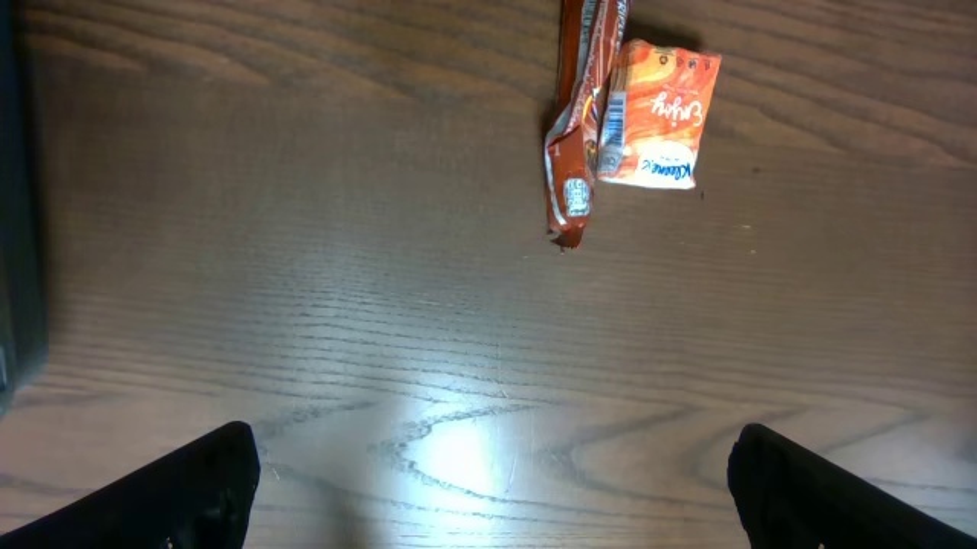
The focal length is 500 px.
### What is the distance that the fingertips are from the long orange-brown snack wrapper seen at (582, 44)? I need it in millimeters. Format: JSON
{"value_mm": 221}

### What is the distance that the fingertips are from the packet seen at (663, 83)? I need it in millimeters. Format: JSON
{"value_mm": 228}

